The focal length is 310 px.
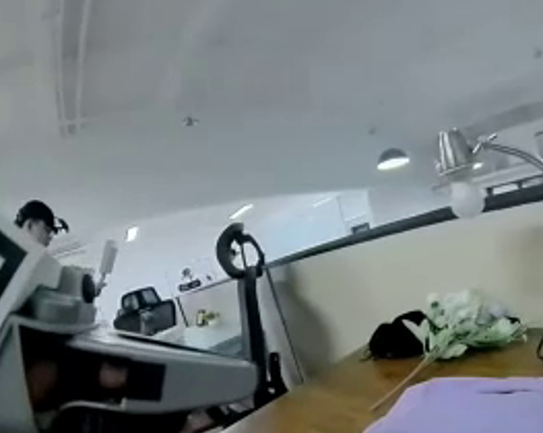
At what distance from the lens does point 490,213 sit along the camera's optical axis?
51.5 centimetres

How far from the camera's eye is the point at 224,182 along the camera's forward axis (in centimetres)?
506.8

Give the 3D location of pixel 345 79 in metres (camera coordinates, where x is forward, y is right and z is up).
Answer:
(4.251, 0.876, 1.884)

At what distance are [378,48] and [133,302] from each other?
3713mm

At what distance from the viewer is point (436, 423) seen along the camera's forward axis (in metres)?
0.247

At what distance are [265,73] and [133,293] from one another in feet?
9.471

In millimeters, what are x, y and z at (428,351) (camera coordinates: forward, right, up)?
(457, 260, -230)

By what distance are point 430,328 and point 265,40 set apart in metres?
3.781

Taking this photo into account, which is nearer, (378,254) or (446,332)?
(446,332)

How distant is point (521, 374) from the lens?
0.306 meters

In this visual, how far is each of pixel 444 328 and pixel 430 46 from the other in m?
4.140

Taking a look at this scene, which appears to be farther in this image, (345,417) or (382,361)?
(382,361)

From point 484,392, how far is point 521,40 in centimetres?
454.5

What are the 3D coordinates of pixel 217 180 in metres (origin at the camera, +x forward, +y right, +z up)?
(4.987, -0.782, 0.526)

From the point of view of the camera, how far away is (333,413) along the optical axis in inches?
17.08

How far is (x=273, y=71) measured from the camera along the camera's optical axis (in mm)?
4041

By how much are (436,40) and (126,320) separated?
428.9cm

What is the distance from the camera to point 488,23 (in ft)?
9.613

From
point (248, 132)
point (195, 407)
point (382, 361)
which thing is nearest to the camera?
point (195, 407)

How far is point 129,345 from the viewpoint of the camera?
0.159m

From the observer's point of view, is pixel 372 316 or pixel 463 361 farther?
pixel 372 316

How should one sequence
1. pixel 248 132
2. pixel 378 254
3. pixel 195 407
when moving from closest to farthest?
pixel 195 407
pixel 378 254
pixel 248 132

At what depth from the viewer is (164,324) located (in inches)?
103.63
